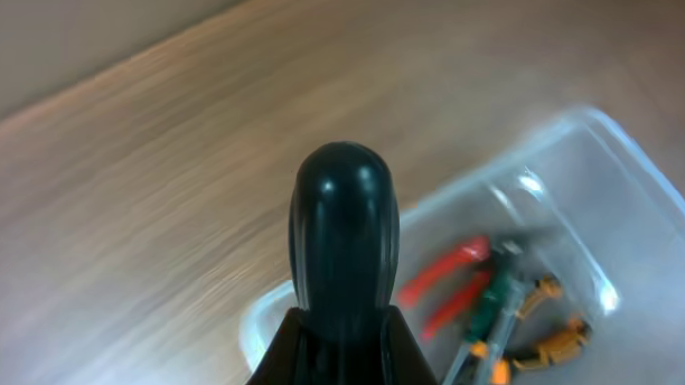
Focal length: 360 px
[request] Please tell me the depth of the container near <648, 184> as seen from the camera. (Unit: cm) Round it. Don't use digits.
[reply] Thirty-seven centimetres
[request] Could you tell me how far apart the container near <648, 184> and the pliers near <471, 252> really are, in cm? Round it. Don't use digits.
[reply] Twenty-one centimetres
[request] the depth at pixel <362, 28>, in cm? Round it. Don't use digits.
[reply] Forty-one centimetres
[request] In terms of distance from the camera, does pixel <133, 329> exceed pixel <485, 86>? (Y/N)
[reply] N
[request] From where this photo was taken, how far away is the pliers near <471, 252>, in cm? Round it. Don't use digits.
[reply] Thirty-four centimetres
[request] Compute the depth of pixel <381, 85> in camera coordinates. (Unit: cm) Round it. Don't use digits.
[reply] Thirty-nine centimetres
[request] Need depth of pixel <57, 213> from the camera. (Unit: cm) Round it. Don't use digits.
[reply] Thirty-three centimetres
